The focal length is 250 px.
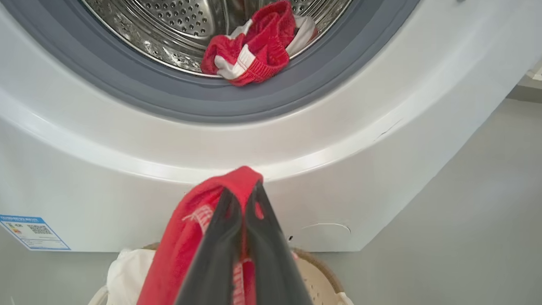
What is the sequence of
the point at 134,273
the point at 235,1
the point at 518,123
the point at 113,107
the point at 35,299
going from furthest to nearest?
the point at 518,123, the point at 235,1, the point at 35,299, the point at 134,273, the point at 113,107

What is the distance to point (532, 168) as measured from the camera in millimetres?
903

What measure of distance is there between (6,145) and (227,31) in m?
0.421

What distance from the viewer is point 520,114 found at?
1.225 m

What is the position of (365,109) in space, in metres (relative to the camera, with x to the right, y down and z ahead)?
(0.100, -0.045, 0.278)

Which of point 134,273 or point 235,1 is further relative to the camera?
point 235,1

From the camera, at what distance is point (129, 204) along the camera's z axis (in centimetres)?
31.7

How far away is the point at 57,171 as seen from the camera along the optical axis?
0.261m

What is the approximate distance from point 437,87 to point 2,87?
408 mm

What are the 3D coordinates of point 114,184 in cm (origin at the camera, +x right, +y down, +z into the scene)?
(-18.7, 3.8, 28.6)

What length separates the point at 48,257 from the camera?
1.325 ft

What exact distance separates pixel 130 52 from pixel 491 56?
35.2cm

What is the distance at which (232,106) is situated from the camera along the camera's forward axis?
261mm

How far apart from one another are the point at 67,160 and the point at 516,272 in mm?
882

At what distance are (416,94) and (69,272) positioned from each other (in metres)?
0.576

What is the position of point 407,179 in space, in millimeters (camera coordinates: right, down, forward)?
(183, 37, 350)

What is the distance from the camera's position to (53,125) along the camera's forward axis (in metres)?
0.236

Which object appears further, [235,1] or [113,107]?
[235,1]

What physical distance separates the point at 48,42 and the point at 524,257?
3.148ft

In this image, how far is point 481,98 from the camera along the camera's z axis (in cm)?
26.6

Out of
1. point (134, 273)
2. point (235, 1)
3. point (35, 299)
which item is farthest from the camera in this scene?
point (235, 1)

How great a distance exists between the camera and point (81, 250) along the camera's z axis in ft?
1.280
